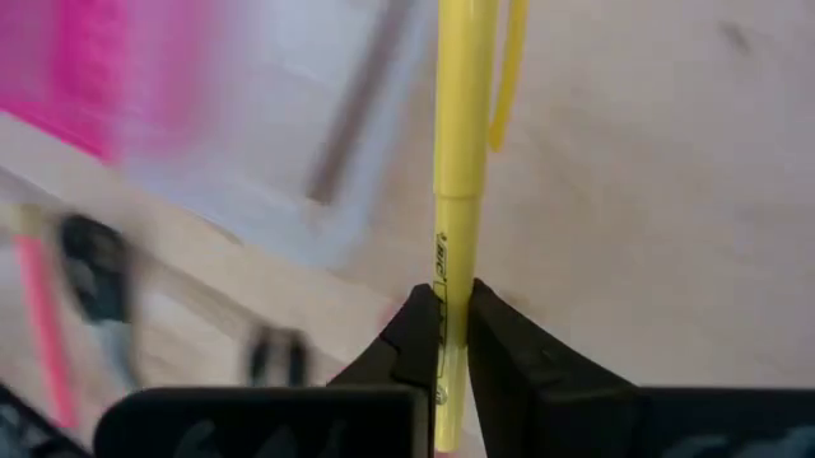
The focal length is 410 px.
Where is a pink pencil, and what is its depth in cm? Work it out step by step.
Location: (27, 241)
Endpoints: (22, 205), (64, 426)
Size in the image = √((64 − 22)² + (426 − 205)²) = 225 px
True size ≈ 17.3 cm
Depth = focal length × true size ÷ size in the image = 410 × 17.3 ÷ 225 = 31.5 cm
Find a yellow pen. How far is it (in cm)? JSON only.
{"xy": [456, 127], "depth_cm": 7.8}
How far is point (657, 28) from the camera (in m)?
0.157
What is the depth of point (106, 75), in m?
0.246
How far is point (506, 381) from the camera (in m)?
0.069
